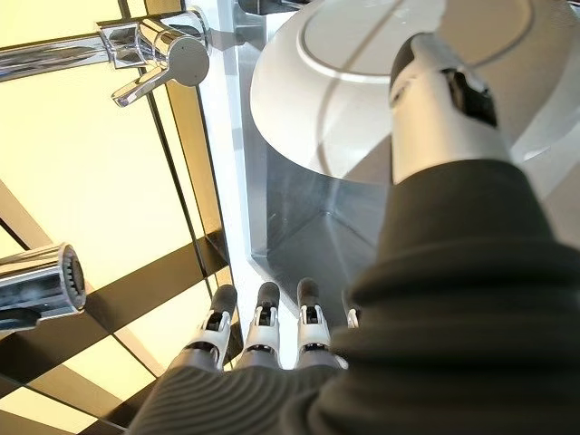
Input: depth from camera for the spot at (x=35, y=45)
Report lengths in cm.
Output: 21.5 cm
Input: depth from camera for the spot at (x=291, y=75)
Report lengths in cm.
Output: 14.5 cm
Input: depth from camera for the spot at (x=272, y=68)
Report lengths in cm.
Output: 15.5 cm
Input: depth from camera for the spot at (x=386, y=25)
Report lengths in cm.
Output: 14.2 cm
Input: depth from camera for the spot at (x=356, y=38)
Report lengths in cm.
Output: 14.1 cm
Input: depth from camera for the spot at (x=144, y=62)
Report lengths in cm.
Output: 25.2 cm
